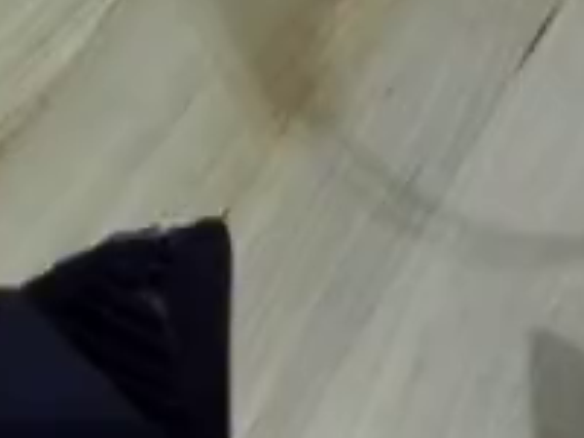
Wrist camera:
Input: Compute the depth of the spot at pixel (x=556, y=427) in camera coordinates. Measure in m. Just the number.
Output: 0.335
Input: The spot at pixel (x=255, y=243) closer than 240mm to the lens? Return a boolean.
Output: false
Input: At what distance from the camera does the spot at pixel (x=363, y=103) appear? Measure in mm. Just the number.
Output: 371
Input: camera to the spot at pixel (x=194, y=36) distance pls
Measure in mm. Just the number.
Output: 379
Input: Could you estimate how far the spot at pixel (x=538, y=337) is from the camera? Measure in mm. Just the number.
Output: 345
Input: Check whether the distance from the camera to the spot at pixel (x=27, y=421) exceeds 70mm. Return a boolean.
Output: true
